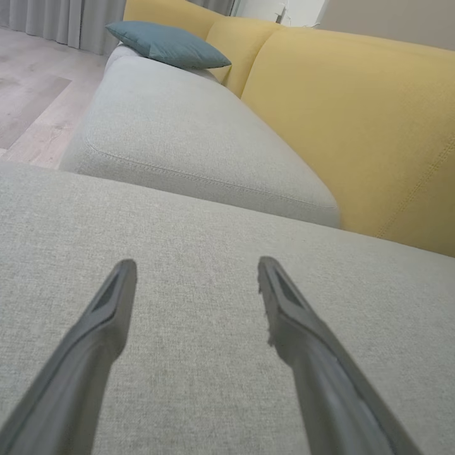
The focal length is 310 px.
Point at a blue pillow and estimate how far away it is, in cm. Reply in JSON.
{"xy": [162, 43], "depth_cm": 139.9}
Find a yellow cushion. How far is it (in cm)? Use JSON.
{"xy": [424, 127], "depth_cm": 55.1}
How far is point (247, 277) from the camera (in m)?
0.260
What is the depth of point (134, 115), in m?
0.608
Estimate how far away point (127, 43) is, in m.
1.469
